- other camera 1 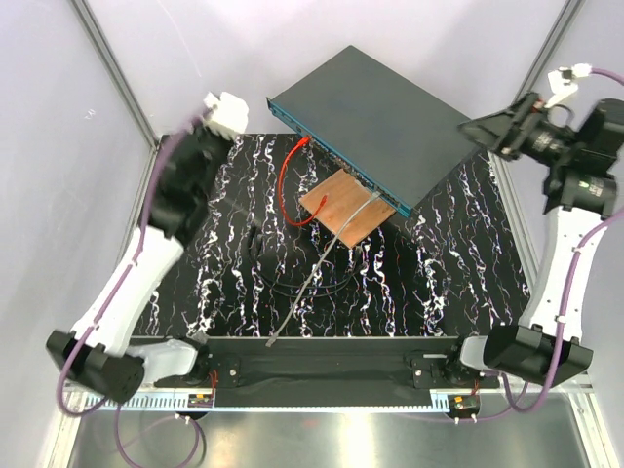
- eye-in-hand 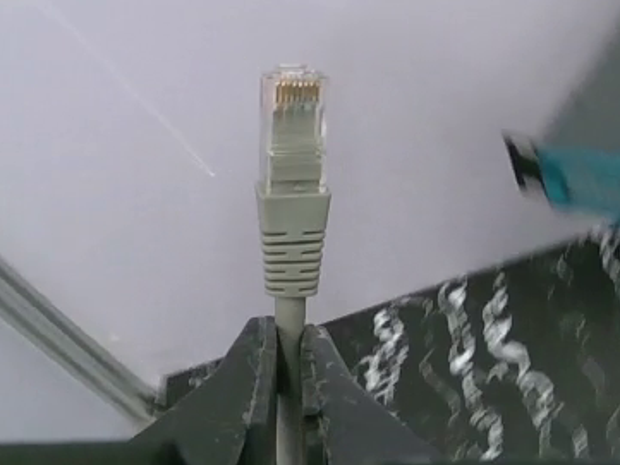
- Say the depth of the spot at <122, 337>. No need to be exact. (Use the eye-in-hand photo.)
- 0.73 meters
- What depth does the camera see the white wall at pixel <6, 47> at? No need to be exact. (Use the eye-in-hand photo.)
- 0.49 meters
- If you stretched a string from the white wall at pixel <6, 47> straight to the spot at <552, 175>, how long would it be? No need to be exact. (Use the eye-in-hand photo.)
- 0.39 meters
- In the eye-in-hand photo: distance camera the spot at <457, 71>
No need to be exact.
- 0.53 meters
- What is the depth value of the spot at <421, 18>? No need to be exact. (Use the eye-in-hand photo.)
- 0.50 meters
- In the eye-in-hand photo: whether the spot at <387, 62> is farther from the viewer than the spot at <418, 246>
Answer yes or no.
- no
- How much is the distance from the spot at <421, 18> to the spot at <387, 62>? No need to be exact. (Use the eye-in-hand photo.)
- 0.04 meters
